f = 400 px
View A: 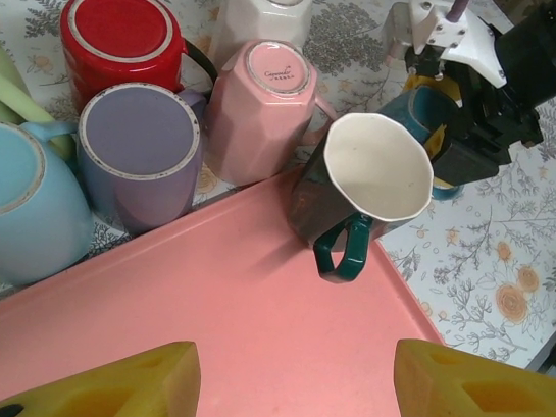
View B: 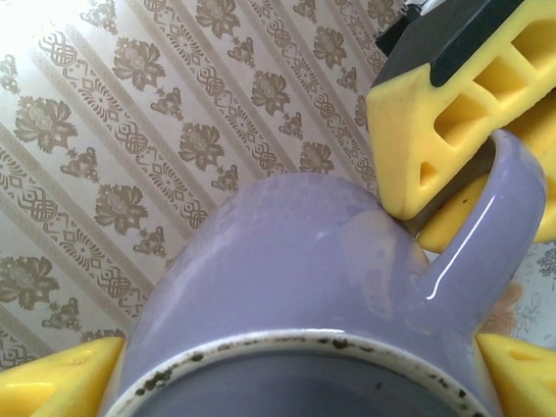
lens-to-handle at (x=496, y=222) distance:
0.078m
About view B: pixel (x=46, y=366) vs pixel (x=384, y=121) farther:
pixel (x=384, y=121)
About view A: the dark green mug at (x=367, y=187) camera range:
0.316m
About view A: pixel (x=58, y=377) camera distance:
0.264m
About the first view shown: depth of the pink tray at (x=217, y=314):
0.309m
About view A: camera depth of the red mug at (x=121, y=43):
0.280m
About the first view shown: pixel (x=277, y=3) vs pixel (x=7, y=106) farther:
pixel (x=277, y=3)
